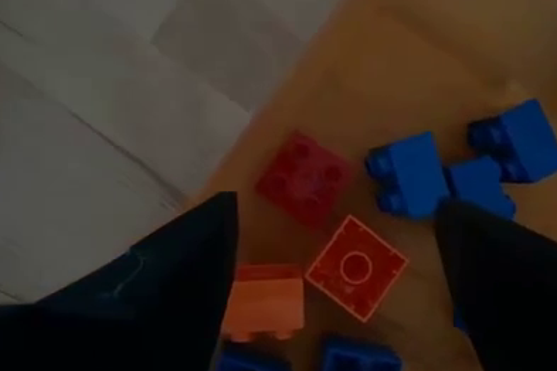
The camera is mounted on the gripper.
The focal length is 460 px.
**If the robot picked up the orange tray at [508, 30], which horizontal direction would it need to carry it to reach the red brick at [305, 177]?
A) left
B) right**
A

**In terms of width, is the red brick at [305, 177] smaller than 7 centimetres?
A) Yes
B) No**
A

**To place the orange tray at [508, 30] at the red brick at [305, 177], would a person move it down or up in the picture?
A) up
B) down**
B

